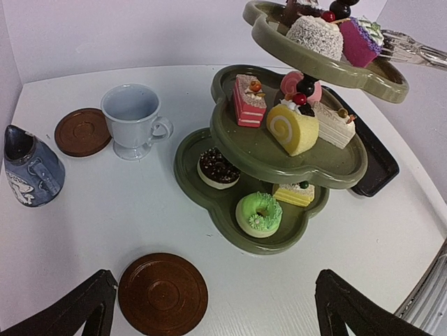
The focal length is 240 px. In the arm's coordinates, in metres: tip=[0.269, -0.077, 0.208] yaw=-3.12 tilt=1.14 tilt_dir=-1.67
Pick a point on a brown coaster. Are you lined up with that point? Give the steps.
Brown coaster: pixel (162, 294)
Where the gripper would land, going straight down: (176, 311)
Offset right in the picture ≈ -0.019 m
Offset up in the picture ≈ 0.020 m
Picture right, in the arm's axes = (cos(yaw), sin(yaw)) = (cos(-3.12), sin(-3.12)) = (-1.000, -0.022)
Picture up, in the arm's axes = (-sin(yaw), cos(yaw)) = (0.022, -1.000)
Move = offset right × picture right + offset up × picture up = -0.019 × (-1.000, -0.022) + 0.020 × (0.022, -1.000) = (0.019, -0.020) m
New position = tip + move = (0.269, -0.077) + (0.019, -0.020) = (0.288, -0.097) m
Distance to move = √(0.019² + (-0.020)²) = 0.028 m
Lined up (within 0.02 m)? 0.028 ≥ 0.02, so no
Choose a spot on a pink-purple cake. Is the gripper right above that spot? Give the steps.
Pink-purple cake: pixel (362, 41)
Where the gripper would land, going straight down: (176, 311)
Offset right in the picture ≈ 0.124 m
Offset up in the picture ≈ 0.182 m
Picture right, in the arm's axes = (cos(yaw), sin(yaw)) = (cos(-3.12), sin(-3.12)) = (-1.000, -0.022)
Picture up, in the arm's axes = (-sin(yaw), cos(yaw)) = (0.022, -1.000)
Move = offset right × picture right + offset up × picture up = 0.124 × (-1.000, -0.022) + 0.182 × (0.022, -1.000) = (-0.120, -0.185) m
New position = tip + move = (0.269, -0.077) + (-0.120, -0.185) = (0.149, -0.262) m
Distance to move = √((-0.120)² + (-0.185)²) = 0.221 m
Lined up (within 0.02 m)? 0.221 ≥ 0.02, so no
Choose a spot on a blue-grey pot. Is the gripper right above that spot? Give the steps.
Blue-grey pot: pixel (28, 168)
Where the gripper would land, going straight down: (176, 311)
Offset right in the picture ≈ -0.211 m
Offset up in the picture ≈ 0.127 m
Picture right, in the arm's axes = (cos(yaw), sin(yaw)) = (cos(-3.12), sin(-3.12)) = (-1.000, -0.022)
Picture up, in the arm's axes = (-sin(yaw), cos(yaw)) = (0.022, -1.000)
Move = offset right × picture right + offset up × picture up = -0.211 × (-1.000, -0.022) + 0.127 × (0.022, -1.000) = (0.214, -0.122) m
New position = tip + move = (0.269, -0.077) + (0.214, -0.122) = (0.483, -0.199) m
Distance to move = √(0.214² + (-0.122)²) = 0.246 m
Lined up (within 0.02 m)? 0.246 ≥ 0.02, so no
